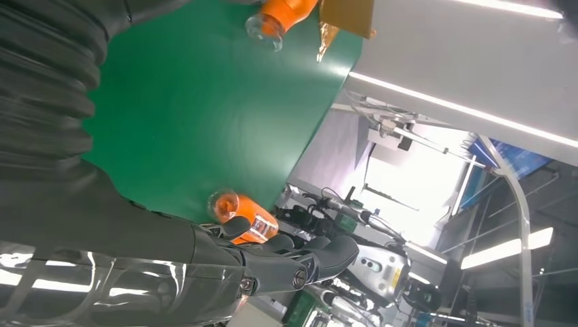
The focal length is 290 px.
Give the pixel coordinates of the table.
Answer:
[198,102]

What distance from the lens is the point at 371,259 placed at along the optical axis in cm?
136.1

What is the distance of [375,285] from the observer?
4.427 ft

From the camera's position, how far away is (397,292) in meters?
1.332
